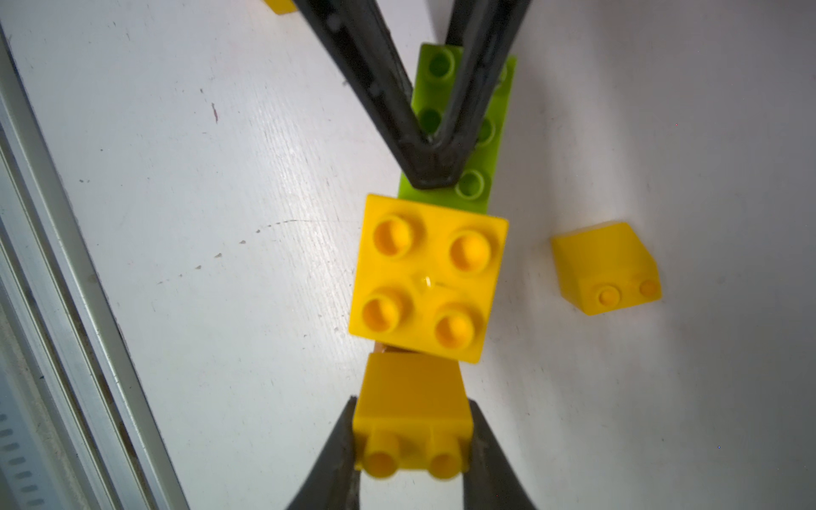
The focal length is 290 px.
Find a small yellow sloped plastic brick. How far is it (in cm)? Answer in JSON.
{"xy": [411, 384], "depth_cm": 8.4}
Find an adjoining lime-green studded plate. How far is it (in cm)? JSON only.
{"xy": [490, 145], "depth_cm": 8.4}
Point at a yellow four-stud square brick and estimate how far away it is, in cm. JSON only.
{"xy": [427, 276], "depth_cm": 7.0}
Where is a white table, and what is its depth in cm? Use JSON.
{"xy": [222, 219], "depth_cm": 17.3}
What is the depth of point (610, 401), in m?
0.160
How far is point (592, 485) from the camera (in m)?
0.167
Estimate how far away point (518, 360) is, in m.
0.163
